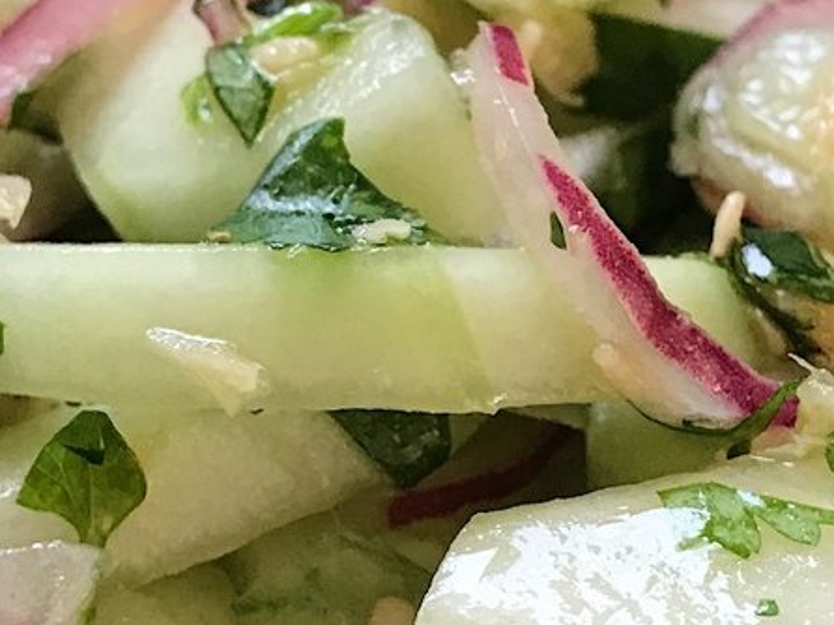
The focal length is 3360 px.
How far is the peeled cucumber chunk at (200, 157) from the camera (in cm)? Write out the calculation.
Endpoints: (56, 121), (472, 123)
Physical size ≈ 2.2 cm
Apparent size = √((472 − 56)² + (123 − 121)²) = 416 px
Distance from the camera = focal length × physical size / apparent size = 3360 × 2.2 / 416 = 17.8 cm
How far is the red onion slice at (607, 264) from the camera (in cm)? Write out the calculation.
Endpoints: (459, 66), (732, 430)
Physical size ≈ 2.3 cm
Apparent size = √((732 − 459)² + (430 − 66)²) = 455 px
Distance from the camera = focal length × physical size / apparent size = 3360 × 2.3 / 455 = 17.0 cm
